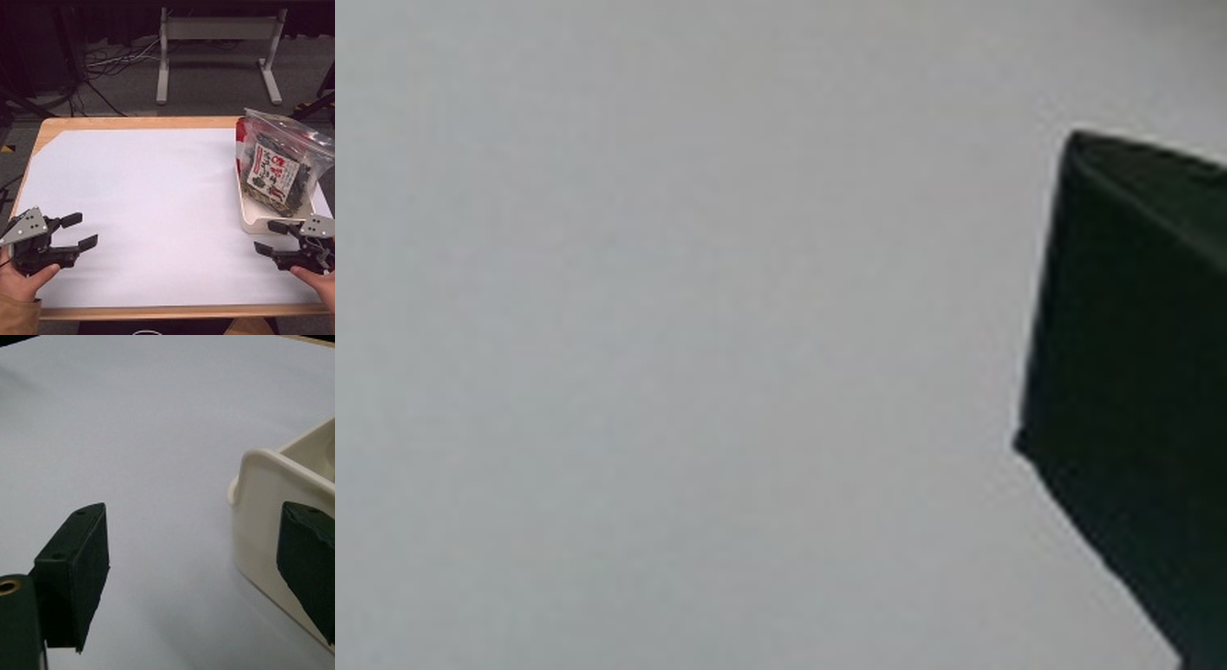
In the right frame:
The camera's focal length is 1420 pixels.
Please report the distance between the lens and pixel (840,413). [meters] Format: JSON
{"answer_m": 0.270}
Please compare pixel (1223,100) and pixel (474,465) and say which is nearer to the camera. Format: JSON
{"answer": "pixel (474,465)"}
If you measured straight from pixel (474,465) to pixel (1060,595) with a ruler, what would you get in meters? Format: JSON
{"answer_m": 0.102}
